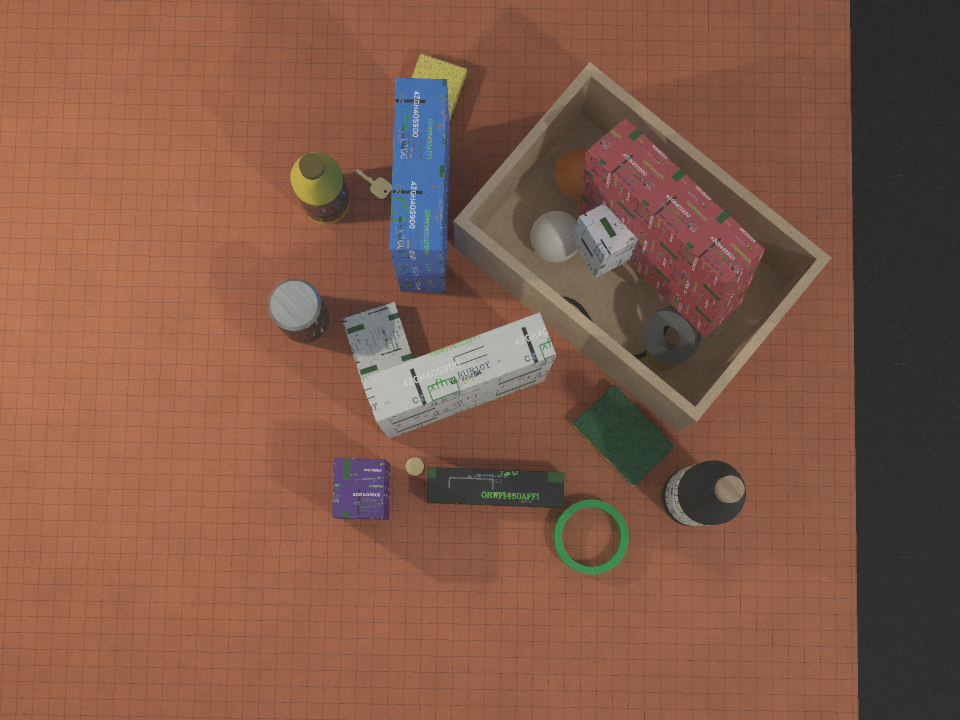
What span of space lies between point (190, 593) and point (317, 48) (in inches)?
29.17

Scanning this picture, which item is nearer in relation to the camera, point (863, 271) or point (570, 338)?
point (570, 338)

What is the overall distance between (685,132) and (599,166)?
0.30 meters

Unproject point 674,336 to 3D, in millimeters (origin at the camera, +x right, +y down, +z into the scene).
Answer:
(256, -31, 1986)

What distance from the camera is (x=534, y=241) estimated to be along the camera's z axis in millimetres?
1952

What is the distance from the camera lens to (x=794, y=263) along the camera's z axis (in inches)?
75.08

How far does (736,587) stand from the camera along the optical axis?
6.399 ft

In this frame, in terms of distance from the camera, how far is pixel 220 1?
6.686 feet

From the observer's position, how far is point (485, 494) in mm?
1923

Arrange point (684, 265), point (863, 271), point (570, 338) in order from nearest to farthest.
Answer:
point (684, 265)
point (570, 338)
point (863, 271)

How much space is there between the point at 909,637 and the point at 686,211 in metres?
1.21

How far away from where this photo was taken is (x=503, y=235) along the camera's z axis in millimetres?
2000

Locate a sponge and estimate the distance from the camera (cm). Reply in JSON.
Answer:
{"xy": [623, 435], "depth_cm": 194.8}

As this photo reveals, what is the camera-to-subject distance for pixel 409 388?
169.9 cm

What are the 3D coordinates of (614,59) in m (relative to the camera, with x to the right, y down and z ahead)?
(0.181, -0.405, 2.033)

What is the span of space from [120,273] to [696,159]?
0.77 meters

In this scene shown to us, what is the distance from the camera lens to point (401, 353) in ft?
6.41

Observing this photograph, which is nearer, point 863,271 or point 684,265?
point 684,265
